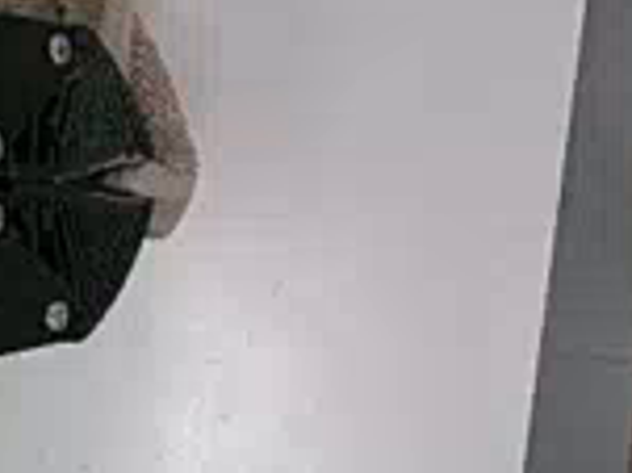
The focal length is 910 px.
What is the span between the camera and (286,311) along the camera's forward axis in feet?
1.098

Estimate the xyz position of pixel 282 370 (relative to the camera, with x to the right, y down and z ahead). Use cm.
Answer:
(-1.1, 4.8, 33.6)

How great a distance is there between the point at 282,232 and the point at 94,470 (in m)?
0.098

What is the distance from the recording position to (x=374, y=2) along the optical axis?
346mm

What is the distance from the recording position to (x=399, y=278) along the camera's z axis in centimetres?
36.8

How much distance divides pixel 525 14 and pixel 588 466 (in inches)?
68.24

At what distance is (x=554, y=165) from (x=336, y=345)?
0.149m

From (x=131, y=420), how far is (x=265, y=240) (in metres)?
0.073

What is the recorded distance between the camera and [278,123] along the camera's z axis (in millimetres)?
325

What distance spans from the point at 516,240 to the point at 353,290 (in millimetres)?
98

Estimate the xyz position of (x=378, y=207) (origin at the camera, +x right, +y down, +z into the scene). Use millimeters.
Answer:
(26, -12, 358)

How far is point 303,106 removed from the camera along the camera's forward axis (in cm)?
33.0

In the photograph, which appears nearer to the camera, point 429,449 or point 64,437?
point 64,437

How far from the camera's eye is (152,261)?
29.9 cm

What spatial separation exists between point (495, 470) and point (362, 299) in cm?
12.1

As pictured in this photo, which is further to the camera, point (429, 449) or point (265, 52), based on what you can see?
point (429, 449)

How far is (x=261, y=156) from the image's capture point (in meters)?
0.321

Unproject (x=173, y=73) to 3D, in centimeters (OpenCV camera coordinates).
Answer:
(-4.4, -5.3, 29.7)

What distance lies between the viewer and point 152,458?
0.307 m

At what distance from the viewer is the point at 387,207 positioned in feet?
1.181
